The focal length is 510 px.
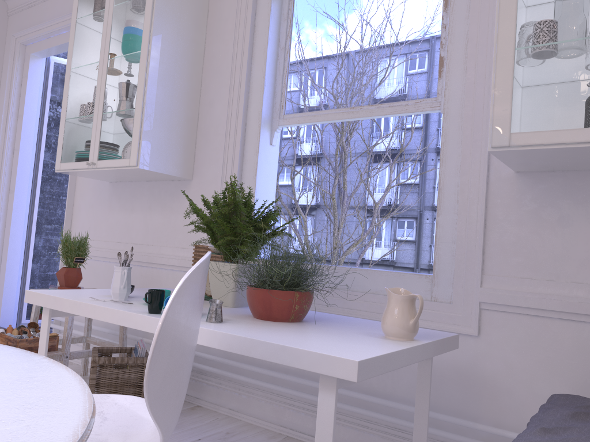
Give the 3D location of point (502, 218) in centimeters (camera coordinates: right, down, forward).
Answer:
(81, -1, 199)

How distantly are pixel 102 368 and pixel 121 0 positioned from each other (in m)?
2.04

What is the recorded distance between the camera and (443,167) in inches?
86.1

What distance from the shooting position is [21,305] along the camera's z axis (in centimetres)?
445

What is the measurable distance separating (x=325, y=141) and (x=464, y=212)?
180 inches

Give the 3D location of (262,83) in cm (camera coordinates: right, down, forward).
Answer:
(-18, -76, 283)

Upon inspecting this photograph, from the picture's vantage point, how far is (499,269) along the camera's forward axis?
1982mm

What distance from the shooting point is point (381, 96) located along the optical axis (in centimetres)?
252

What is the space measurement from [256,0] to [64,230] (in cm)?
211

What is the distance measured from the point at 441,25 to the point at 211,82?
1.34 metres

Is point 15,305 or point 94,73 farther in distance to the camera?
point 15,305

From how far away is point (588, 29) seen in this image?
1.53 m

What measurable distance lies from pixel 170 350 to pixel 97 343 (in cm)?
235

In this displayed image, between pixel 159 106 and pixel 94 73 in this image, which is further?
pixel 94 73

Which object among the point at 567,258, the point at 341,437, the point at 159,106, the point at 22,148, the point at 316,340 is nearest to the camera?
the point at 316,340

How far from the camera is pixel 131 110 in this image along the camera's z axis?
279 centimetres

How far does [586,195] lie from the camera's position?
183cm

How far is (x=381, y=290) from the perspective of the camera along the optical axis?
230 centimetres

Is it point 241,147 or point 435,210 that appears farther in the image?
point 435,210

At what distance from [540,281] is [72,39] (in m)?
2.98

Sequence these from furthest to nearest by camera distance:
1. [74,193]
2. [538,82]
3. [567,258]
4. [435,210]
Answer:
[435,210]
[74,193]
[567,258]
[538,82]

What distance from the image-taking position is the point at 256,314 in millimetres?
1735

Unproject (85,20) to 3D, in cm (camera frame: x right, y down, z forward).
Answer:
(-129, -123, 314)
